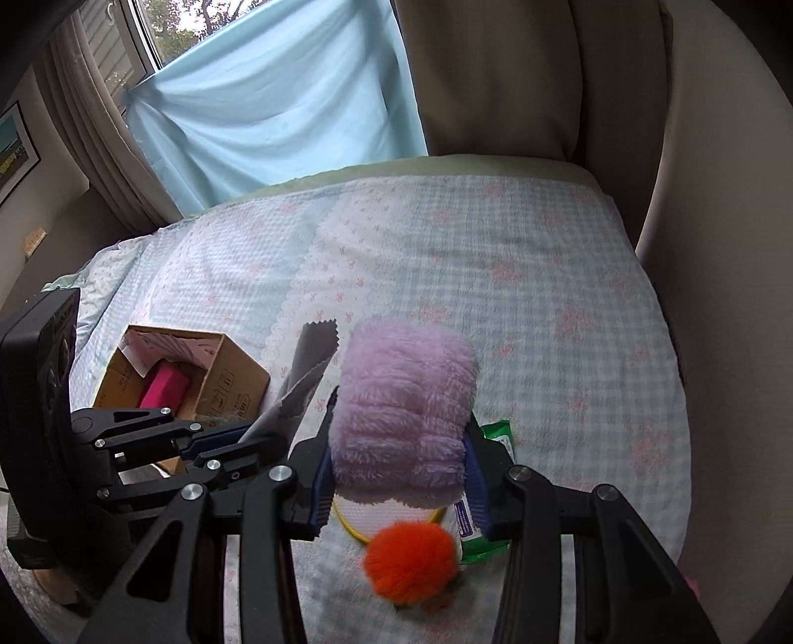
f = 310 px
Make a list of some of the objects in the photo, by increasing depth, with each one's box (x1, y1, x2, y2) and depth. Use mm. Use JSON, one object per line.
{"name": "bright pink object", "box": [329, 322, 478, 508], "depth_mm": 91}
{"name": "orange pom-pom", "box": [363, 522, 458, 605], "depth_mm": 172}
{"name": "green plastic packet", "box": [454, 420, 515, 564], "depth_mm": 196}
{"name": "yellow-rimmed round object", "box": [333, 495, 445, 544], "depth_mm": 240}
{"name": "cardboard box", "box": [94, 325, 270, 422], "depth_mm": 301}

